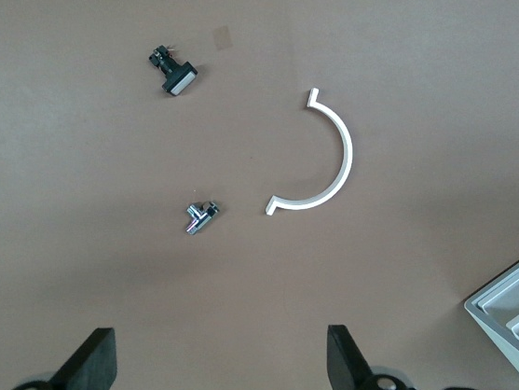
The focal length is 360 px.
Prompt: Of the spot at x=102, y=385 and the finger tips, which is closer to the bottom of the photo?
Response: the spot at x=102, y=385

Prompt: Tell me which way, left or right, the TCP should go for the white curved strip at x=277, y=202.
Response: right

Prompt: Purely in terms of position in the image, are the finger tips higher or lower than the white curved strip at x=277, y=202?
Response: lower

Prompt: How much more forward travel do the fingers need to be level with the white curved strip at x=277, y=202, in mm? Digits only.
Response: 382

